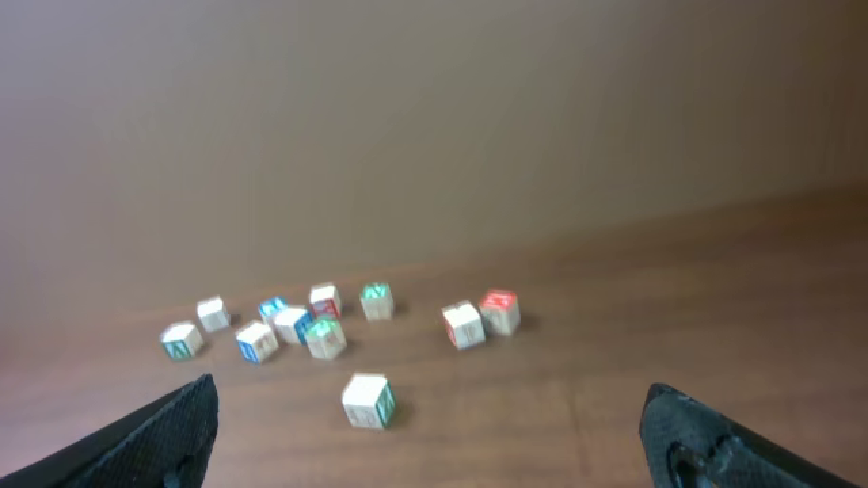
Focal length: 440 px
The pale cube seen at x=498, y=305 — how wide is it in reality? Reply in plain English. roughly 3.8 cm
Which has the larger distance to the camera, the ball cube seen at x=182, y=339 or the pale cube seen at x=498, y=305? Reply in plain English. The ball cube is more distant.
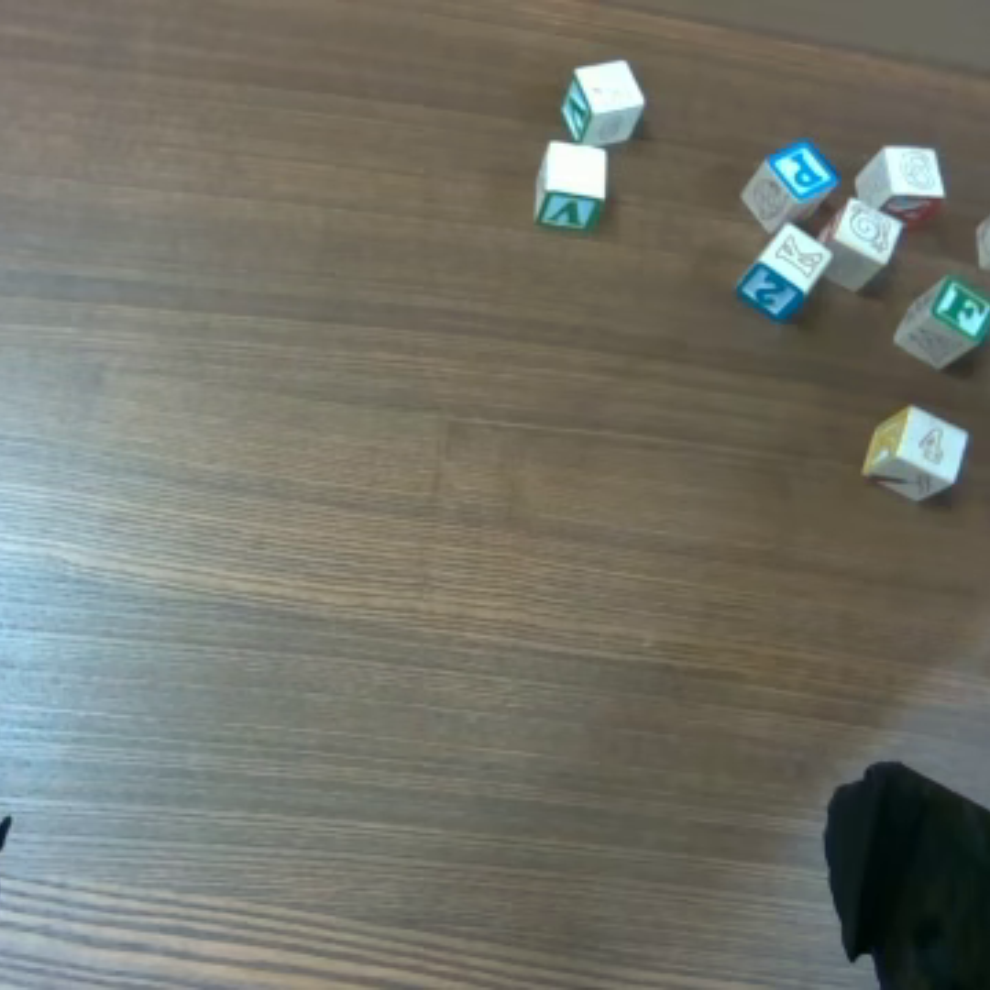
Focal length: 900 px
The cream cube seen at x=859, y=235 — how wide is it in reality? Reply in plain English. roughly 3.6 cm
